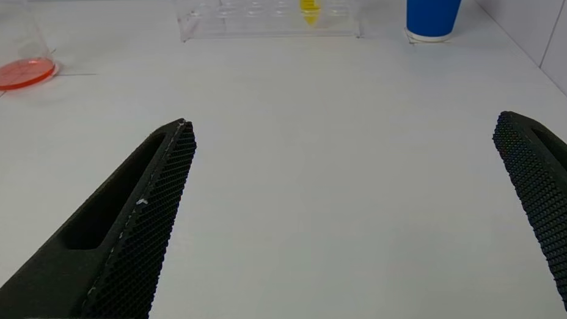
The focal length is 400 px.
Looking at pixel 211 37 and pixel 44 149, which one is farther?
pixel 211 37

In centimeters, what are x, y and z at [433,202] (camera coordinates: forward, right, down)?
(28.6, 11.1, 3.2)

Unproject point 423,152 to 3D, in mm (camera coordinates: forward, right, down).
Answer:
(329, 119, -6)

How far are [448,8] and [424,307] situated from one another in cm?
36.9

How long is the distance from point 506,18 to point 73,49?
0.570m

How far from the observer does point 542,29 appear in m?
0.415

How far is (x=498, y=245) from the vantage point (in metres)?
0.253

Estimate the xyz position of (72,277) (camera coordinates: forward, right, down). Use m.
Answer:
(0.074, -0.037, 0.021)

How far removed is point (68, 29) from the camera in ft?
1.919

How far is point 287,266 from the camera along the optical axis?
255 millimetres

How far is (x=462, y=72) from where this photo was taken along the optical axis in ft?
1.404

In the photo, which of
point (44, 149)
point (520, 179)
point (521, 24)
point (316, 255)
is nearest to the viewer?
point (520, 179)

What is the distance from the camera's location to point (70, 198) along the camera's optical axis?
317 millimetres

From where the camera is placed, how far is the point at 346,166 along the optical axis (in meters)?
0.322

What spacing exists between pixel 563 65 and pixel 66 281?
465mm

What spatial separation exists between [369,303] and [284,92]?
0.245 metres

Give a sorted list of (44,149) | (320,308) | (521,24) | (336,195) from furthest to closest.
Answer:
(521,24)
(44,149)
(336,195)
(320,308)

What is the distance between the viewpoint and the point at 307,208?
29.2 cm

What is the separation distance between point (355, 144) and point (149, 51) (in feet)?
1.026

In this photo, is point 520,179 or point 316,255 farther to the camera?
point 316,255

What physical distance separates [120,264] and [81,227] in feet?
0.044

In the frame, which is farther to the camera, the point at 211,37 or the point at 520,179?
the point at 211,37

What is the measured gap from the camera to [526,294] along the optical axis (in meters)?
0.225
